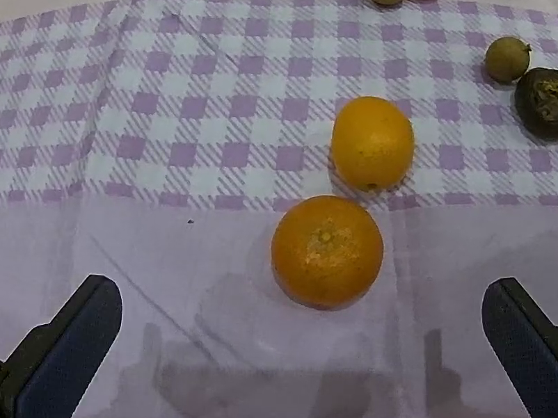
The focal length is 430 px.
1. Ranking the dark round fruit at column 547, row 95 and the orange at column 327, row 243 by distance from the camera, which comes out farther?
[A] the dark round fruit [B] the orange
A
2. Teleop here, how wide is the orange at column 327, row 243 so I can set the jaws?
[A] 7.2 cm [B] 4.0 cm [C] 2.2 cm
B
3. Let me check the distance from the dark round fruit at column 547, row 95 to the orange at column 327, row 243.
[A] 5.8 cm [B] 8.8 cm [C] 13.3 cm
C
